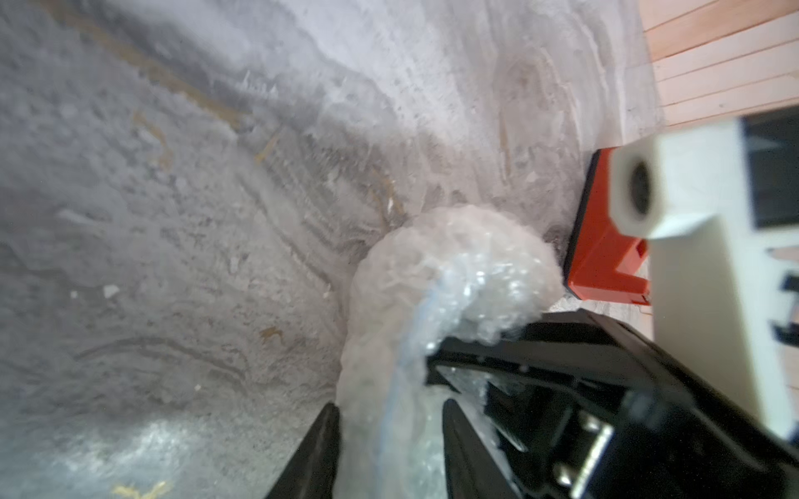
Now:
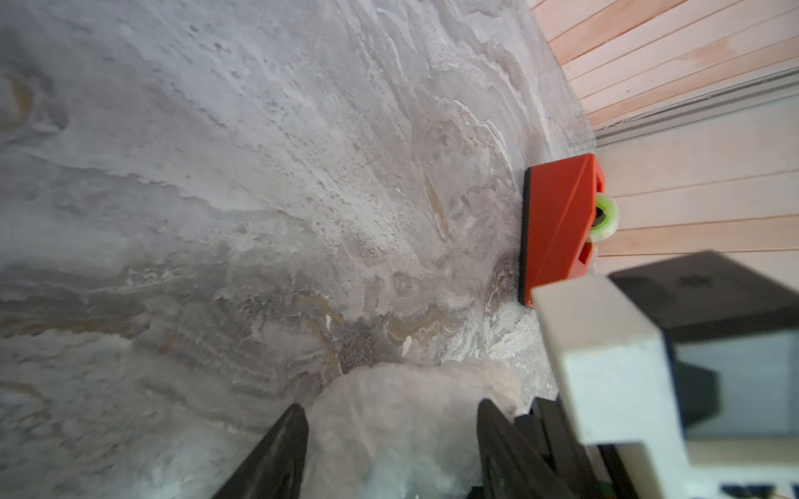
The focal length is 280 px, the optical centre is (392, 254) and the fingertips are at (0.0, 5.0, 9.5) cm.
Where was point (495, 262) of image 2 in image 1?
[546, 229]
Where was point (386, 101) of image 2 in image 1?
[480, 19]
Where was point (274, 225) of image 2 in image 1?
[364, 91]
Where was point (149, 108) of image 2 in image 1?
out of view
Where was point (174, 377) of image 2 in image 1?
[262, 186]
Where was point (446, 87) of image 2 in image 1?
[537, 31]
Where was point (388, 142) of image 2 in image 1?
[474, 60]
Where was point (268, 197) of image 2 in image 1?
[364, 62]
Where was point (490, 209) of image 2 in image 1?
[553, 174]
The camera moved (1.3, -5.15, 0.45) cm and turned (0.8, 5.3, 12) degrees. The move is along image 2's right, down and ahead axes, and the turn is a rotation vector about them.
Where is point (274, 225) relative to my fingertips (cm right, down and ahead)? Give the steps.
In image 1: (364, 91)
Lens distortion: small
With the camera's turn undone = (364, 91) rotated by (-0.8, -5.3, -12) degrees = (305, 105)
Disparity in y = 105 - 225 = -120 px
Pixels from centre = 105 - 254 = -149 px
Depth = (focal length * move down - pixels from centre * move ahead) / disparity = (280 * (-5.15) - (-149) * 0.45) / (-120) = (-1442 - (-67.05)) / (-120) = -1374.95 / (-120) = 11.5 cm
Right of the camera = (x - centre x) * depth / focal length = (274 - 392) * 11.5 / 280 = -4.8 cm
Down from the camera = (y - centre y) * depth / focal length = (225 - 254) * 11.5 / 280 = -1.2 cm
From the fingertips = (right, down, depth) - fingertips = (-4.8, -1.2, 11.5) - (0.0, 5.0, 9.5) = (-4.8, -6.2, 2.0) cm
Between the fingers? no
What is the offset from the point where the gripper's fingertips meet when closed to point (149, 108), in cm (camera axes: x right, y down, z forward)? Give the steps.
In image 1: out of view, so can't triangulate
Estimated depth ~ 9.5 cm
Right of the camera ~ -8.3 cm
Down from the camera ~ -4.7 cm
From the fingertips = (right, down, depth) - fingertips = (-8.3, -4.7, 9.5) - (0.0, 5.0, 9.5) = (-8.3, -9.7, 0.0) cm
Between the fingers? no
